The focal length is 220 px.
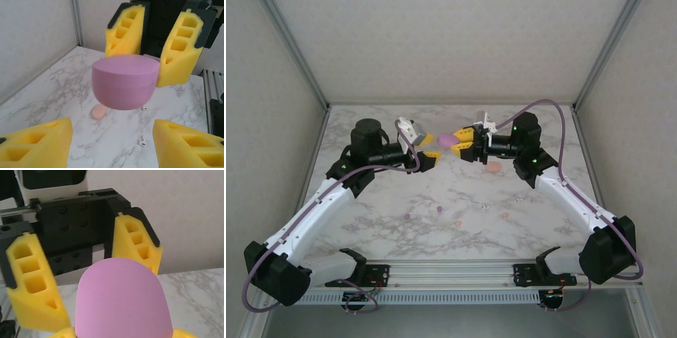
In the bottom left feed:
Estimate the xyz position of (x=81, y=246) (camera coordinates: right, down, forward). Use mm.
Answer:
(-27, -7, 196)

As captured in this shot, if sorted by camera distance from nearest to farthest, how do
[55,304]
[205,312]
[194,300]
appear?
[55,304]
[205,312]
[194,300]

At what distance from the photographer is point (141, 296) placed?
9.7 cm

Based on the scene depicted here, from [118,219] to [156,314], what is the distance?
9.3cm

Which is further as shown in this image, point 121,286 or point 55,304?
point 55,304

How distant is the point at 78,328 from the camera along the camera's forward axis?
0.284 ft

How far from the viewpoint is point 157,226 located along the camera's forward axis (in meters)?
0.736

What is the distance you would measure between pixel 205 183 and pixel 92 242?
24.28 inches

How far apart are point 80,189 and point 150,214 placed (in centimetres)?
55.4

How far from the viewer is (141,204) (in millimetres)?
693

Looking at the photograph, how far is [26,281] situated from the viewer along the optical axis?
128 mm

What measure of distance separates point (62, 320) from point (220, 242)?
2.630 ft

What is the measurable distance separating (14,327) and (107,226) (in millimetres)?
503

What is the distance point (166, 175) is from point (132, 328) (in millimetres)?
653

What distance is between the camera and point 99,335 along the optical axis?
0.273ft

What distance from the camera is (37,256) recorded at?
139 millimetres

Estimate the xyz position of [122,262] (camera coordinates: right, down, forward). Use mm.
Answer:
(5, 4, 109)

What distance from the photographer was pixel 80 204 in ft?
0.577

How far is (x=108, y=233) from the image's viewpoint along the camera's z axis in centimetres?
18.4

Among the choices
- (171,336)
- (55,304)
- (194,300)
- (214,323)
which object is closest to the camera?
(171,336)

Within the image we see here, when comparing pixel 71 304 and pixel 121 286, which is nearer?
pixel 121 286

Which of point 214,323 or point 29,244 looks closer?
point 29,244

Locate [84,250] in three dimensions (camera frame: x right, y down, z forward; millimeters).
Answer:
(-24, -3, 196)
